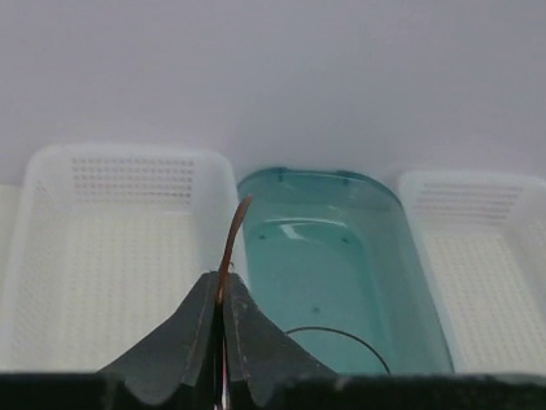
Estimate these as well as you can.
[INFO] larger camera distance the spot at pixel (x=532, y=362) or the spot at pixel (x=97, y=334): The spot at pixel (x=532, y=362).
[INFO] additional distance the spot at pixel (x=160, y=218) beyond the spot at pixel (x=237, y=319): 63 cm.
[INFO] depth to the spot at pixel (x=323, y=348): 67 cm.
